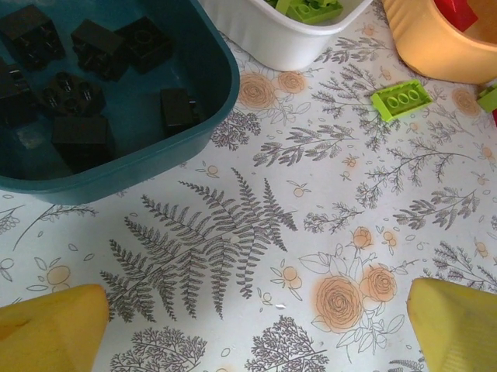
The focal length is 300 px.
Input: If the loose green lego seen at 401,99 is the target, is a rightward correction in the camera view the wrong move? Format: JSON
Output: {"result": "no"}
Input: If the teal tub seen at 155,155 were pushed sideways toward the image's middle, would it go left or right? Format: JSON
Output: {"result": "right"}
